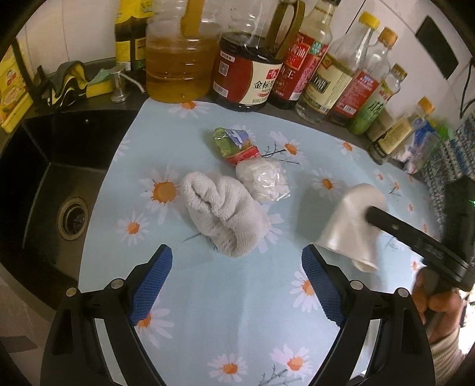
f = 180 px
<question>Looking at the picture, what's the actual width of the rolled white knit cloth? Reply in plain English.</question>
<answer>The rolled white knit cloth is approximately 5.8 cm in width.</answer>
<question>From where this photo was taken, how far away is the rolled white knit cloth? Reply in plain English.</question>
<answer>The rolled white knit cloth lies at roughly 14.4 cm from the camera.</answer>
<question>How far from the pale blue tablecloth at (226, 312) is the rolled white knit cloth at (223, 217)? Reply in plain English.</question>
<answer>A string stretched from the rolled white knit cloth to the pale blue tablecloth would measure 9.5 cm.</answer>
